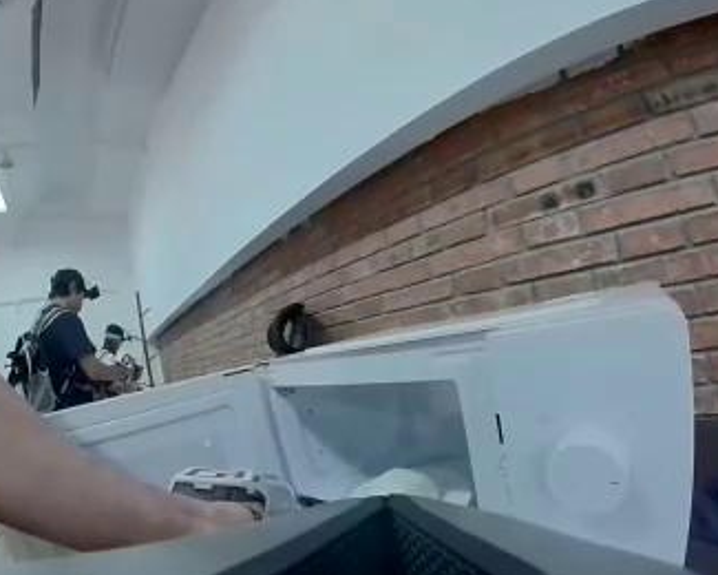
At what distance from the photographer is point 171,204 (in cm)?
215.6

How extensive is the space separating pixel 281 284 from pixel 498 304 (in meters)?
0.921

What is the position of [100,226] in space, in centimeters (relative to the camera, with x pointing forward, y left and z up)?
(345.9, 301.8, 77.5)

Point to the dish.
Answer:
[396, 489]

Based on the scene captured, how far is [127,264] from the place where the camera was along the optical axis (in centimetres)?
354.1

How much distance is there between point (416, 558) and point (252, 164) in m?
1.376

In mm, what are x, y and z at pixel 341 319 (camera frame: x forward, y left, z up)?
(1094, 59, -104)

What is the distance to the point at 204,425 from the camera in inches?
14.58

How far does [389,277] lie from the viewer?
93.2 centimetres

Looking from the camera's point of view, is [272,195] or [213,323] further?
[213,323]

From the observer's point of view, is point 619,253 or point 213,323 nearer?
point 619,253

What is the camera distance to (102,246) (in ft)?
11.266

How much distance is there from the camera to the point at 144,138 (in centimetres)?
287.5

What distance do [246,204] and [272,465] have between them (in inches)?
44.32

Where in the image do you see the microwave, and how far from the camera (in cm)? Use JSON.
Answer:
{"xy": [590, 419], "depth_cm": 13.0}

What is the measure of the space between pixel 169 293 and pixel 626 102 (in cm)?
265.4

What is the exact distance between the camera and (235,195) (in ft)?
4.554

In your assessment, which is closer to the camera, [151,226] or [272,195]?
[272,195]

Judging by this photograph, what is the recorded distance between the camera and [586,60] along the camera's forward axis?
502 mm
